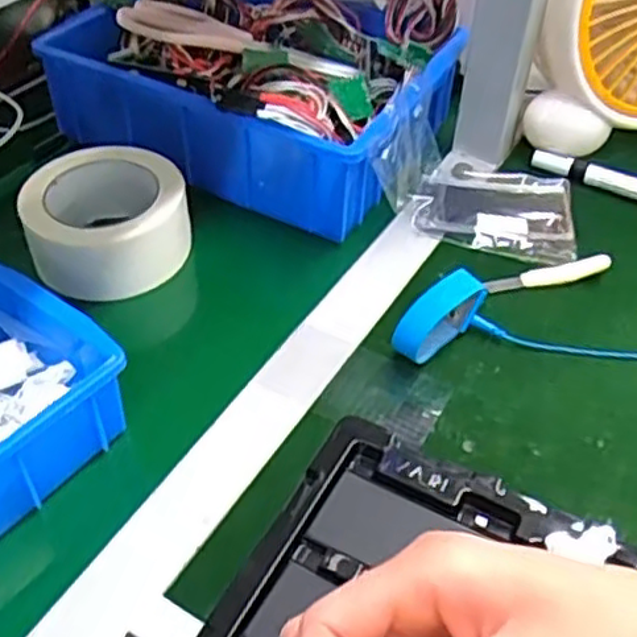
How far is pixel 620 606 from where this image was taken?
24.3 cm

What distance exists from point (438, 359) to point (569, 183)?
0.210m

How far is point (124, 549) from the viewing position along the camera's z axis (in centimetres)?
39.9

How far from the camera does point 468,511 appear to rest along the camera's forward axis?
0.391 metres

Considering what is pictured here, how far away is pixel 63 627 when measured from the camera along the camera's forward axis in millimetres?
377

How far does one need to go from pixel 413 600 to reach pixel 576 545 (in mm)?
170

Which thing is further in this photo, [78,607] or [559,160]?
[559,160]

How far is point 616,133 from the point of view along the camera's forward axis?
2.129 feet

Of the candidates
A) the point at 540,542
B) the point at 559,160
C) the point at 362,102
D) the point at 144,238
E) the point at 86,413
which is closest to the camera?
the point at 540,542

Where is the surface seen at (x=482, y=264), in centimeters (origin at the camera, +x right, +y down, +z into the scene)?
(11.3, -3.7, 55.2)

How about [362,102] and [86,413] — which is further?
[362,102]

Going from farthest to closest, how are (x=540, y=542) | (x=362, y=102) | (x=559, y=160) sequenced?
(x=559, y=160)
(x=362, y=102)
(x=540, y=542)

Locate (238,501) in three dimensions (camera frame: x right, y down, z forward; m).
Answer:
(-0.044, 0.100, 0.430)

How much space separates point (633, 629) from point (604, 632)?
10 millimetres

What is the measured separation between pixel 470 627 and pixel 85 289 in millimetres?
367

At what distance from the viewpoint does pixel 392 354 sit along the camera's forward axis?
0.494 meters

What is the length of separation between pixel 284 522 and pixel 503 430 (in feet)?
0.484

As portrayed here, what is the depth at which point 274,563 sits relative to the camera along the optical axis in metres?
0.372

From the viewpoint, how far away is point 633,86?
687 mm

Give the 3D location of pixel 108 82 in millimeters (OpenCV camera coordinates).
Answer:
(-155, -175, 581)

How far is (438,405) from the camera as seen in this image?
1.551ft

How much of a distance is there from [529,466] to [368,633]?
0.229 metres

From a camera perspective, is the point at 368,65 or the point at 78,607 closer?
the point at 78,607
